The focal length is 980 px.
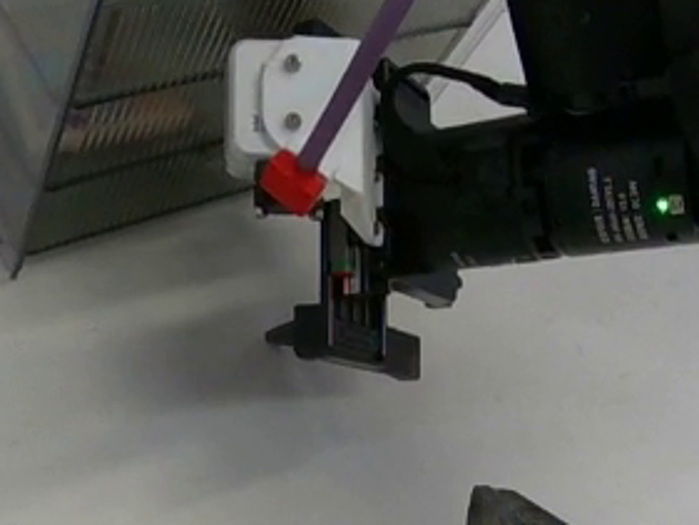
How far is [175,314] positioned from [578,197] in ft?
0.663

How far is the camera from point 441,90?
65.7cm

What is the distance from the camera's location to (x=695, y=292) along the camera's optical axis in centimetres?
66.3

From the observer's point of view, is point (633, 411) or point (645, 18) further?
point (633, 411)

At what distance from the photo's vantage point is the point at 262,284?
508 mm

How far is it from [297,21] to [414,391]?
0.200 meters

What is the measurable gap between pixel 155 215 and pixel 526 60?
216 mm

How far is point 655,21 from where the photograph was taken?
0.328 m

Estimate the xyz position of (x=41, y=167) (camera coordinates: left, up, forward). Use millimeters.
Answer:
(127, 39, 400)

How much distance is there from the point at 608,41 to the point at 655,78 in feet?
0.064

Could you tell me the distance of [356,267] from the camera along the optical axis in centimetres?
37.6

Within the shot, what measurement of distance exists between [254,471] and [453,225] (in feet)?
0.484

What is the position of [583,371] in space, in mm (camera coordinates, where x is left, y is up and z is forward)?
(-133, -64, 575)

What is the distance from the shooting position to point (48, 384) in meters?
0.420

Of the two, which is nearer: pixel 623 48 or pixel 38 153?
pixel 623 48

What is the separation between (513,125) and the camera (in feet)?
1.240

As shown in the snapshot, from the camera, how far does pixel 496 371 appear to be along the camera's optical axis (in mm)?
545

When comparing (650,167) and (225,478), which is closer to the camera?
(650,167)

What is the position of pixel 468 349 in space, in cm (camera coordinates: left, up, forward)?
(-6.4, -4.9, 54.6)

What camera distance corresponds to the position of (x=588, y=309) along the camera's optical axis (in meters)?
0.608

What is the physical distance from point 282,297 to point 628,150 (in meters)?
0.209

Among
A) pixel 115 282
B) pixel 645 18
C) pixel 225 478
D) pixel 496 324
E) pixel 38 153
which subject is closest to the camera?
pixel 645 18

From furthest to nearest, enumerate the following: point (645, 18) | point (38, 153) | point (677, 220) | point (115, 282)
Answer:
point (115, 282), point (38, 153), point (677, 220), point (645, 18)
